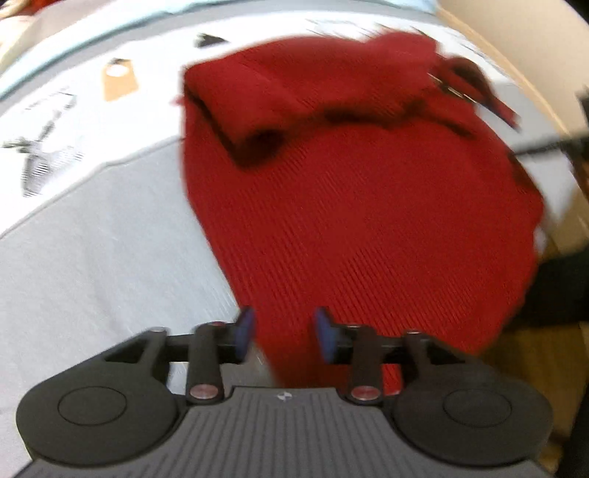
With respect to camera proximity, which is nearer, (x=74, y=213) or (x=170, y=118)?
(x=74, y=213)

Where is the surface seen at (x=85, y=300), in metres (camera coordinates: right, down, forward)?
(-0.216, 0.057, 0.230)

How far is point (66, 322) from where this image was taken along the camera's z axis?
0.713 ft

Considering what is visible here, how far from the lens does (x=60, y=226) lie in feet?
0.826

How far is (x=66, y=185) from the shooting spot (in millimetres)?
271

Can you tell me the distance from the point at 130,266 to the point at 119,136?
19.9 centimetres

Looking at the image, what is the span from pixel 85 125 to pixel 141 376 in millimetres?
432

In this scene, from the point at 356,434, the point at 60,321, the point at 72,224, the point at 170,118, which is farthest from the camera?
the point at 170,118

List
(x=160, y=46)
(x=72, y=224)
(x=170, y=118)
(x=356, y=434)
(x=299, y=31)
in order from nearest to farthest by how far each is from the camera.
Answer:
(x=356, y=434)
(x=72, y=224)
(x=170, y=118)
(x=160, y=46)
(x=299, y=31)

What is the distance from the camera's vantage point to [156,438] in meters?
0.042

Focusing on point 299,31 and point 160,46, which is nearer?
point 160,46

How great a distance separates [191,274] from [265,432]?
0.231 metres

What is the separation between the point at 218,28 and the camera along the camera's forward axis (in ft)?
1.457

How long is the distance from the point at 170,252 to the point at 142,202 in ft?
0.244

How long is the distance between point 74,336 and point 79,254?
3.64 inches

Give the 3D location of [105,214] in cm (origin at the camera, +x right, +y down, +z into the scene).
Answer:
(-21.2, -3.8, 26.7)

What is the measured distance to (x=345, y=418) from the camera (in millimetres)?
52

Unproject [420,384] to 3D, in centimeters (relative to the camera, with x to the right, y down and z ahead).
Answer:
(3.6, 3.7, 6.0)

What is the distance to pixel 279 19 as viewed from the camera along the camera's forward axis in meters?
0.490

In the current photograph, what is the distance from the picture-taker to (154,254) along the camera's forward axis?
0.856 feet

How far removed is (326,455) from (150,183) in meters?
0.322

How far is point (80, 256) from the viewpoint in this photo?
9.67 inches

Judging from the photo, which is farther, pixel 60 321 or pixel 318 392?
pixel 60 321
